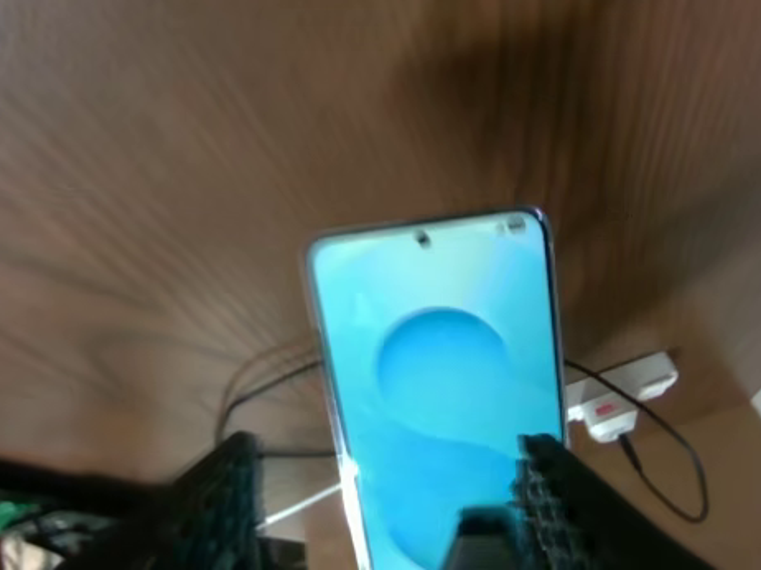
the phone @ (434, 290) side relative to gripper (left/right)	Right
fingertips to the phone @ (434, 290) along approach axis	6.4 cm
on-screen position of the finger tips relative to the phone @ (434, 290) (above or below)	Below
